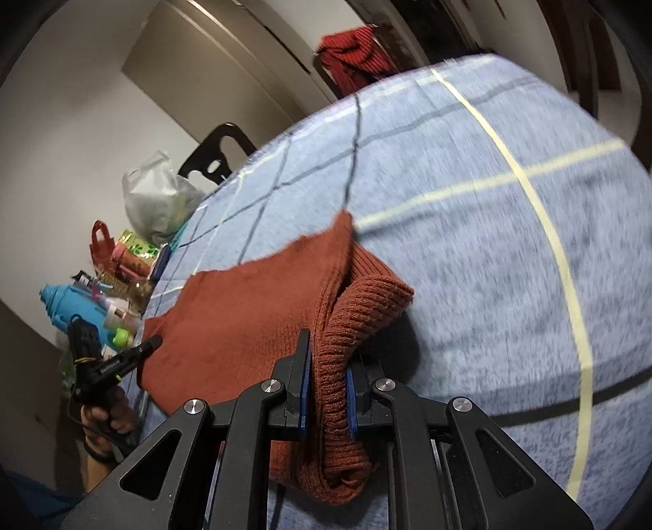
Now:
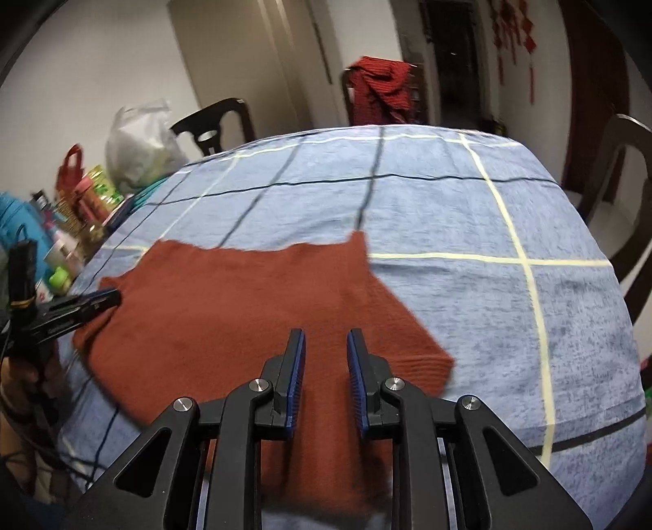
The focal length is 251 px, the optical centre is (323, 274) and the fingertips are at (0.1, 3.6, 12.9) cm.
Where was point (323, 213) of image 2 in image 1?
[317, 200]
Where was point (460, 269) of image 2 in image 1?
[448, 207]
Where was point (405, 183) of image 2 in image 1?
[386, 140]
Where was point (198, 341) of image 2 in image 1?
[226, 352]
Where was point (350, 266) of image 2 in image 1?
[338, 246]
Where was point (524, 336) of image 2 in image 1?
[535, 261]
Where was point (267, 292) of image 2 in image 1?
[275, 292]
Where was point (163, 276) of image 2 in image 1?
[197, 304]
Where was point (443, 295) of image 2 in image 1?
[434, 241]
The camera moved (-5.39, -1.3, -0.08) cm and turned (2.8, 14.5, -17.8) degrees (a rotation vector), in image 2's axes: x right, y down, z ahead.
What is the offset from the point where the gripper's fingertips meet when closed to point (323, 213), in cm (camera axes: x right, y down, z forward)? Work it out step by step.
In image 1: (317, 200)
Lens distortion: small
Without the rotation = (317, 200) rotated by (-2.8, -14.5, 17.8) degrees = (275, 203)
Parallax in x = 275 - 323 = -48 px
Pixels from centre = 275 - 323 = -48 px
Depth = (focal length × move right - pixels from centre × move ahead) / parallax = (251 × (-5.39) - (-48) × (-0.08)) / (-48) = (-1352.89 - 3.84) / (-48) = -1356.73 / (-48) = 28.3 cm
Right of the camera = (x - centre x) × depth / focal length = (323 - 323) × 28.3 / 251 = 0.0 cm
Down from the camera = (y - centre y) × depth / focal length = (213 - 274) × 28.3 / 251 = -6.9 cm
Offset = (right, down, depth) - fingertips = (0.0, -6.9, 28.3) - (0.1, 3.6, 12.9) = (-0.1, -10.5, 15.4) cm
Between the fingers? no
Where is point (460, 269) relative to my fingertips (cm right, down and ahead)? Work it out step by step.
In image 1: (448, 207)
Lens distortion: large, but it has little effect on this depth
Without the rotation = (448, 207) rotated by (-2.8, -14.5, 17.8) degrees = (387, 253)
Parallax in x = 387 - 460 = -73 px
Pixels from centre = 387 - 323 = 64 px
Depth = (focal length × move right - pixels from centre × move ahead) / parallax = (251 × (-5.39) - 64 × (-0.08)) / (-73) = (-1352.89 - (-5.12)) / (-73) = -1347.77 / (-73) = 18.5 cm
Right of the camera ≈ 11.3 cm
Down from the camera ≈ -0.4 cm
Offset = (right, down, depth) - fingertips = (11.3, -0.4, 18.5) - (0.1, 3.6, 12.9) = (11.2, -4.0, 5.6) cm
Between the fingers? no
